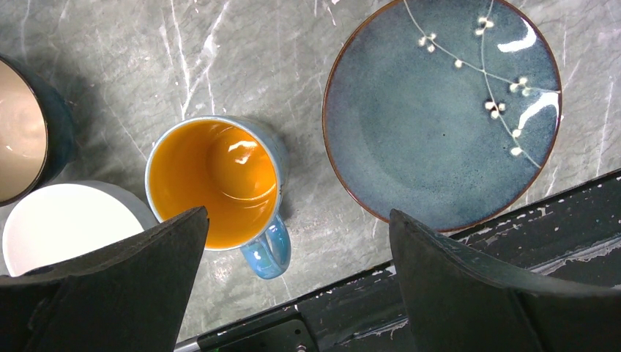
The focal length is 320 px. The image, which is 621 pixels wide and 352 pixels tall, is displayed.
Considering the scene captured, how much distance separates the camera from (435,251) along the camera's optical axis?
0.09 metres

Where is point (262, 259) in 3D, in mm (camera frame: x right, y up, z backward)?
(-33, -57, -219)

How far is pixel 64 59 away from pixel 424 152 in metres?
0.35

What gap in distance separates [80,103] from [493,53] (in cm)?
38.4

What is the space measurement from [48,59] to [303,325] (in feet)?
1.17

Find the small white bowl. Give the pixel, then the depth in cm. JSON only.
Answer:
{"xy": [67, 221], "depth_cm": 25.5}

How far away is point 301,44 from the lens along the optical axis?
0.952 feet

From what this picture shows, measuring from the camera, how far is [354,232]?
32.4cm

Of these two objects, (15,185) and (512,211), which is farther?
(512,211)

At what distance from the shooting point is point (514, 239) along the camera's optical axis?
1.075 ft

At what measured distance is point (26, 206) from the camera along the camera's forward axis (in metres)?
0.25

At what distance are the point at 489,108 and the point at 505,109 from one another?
0.01 meters

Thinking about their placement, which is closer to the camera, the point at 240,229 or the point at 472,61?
the point at 240,229

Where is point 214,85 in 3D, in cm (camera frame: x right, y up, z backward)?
(-8.9, 8.6, -29.5)

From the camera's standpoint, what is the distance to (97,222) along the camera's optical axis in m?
0.26

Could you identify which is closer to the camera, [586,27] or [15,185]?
[15,185]

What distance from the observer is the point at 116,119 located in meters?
0.30

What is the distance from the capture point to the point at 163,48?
0.29 m

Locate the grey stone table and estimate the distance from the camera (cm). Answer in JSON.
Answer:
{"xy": [220, 51], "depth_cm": 29.0}
